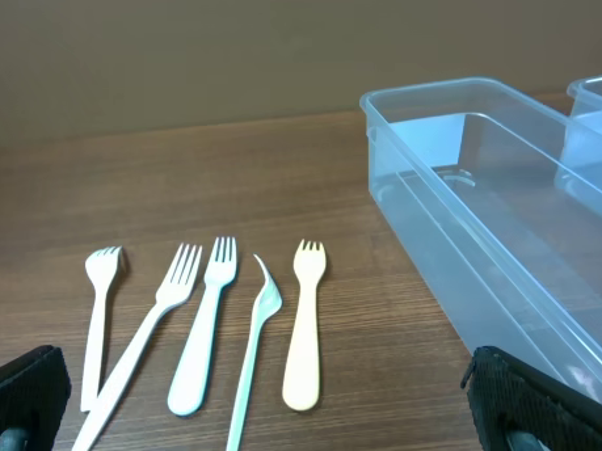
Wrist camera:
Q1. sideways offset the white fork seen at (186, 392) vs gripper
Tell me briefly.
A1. 5 cm to the left, roughly.

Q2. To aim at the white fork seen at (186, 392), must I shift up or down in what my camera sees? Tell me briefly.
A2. Down, as the camera sees it.

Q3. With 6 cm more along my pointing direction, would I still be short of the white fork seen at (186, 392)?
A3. Yes.

